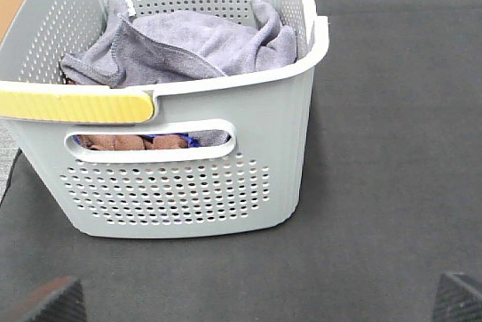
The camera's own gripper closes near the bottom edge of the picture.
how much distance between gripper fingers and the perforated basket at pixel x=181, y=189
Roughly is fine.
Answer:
about 25 cm
